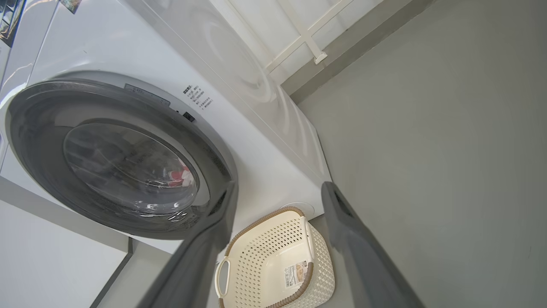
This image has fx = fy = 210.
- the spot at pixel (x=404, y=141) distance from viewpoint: 602 millimetres
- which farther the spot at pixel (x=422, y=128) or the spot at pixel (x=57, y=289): the spot at pixel (x=57, y=289)
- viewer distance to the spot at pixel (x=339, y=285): 492 millimetres
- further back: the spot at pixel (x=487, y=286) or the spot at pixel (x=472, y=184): the spot at pixel (x=472, y=184)
